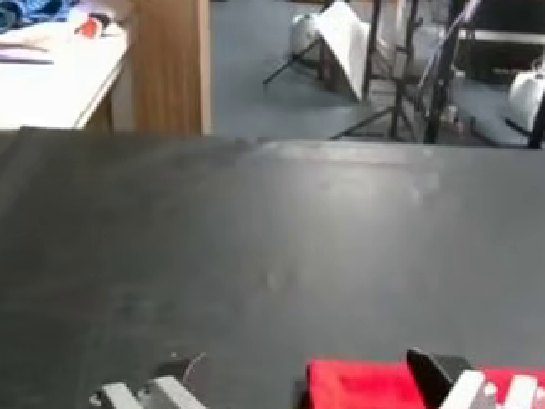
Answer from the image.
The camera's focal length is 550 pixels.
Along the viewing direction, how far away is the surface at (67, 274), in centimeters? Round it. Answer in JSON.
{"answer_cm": 35}
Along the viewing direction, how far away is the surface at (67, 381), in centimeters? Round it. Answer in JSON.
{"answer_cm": 27}
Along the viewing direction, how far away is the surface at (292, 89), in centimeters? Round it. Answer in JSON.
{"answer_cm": 333}
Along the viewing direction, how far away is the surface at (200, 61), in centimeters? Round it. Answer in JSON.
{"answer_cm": 94}
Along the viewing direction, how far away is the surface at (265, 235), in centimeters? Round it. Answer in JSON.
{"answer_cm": 40}
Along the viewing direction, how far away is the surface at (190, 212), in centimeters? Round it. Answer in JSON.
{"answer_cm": 42}
